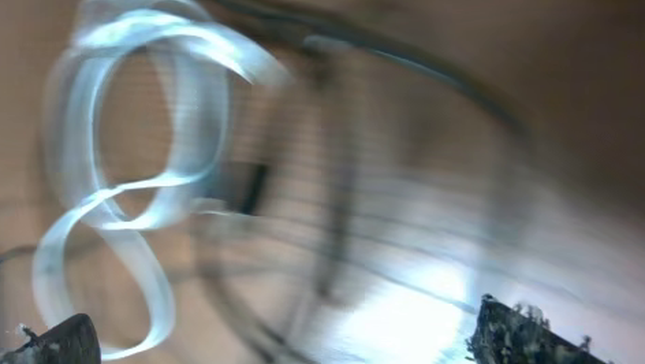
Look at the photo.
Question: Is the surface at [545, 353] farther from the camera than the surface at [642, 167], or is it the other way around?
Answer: surface at [642, 167]

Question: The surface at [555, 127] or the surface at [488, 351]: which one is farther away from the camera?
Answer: surface at [555, 127]

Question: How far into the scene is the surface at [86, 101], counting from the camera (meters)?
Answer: 0.272

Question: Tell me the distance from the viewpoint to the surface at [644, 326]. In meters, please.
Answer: 0.133

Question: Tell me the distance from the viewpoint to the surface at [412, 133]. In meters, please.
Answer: 0.166

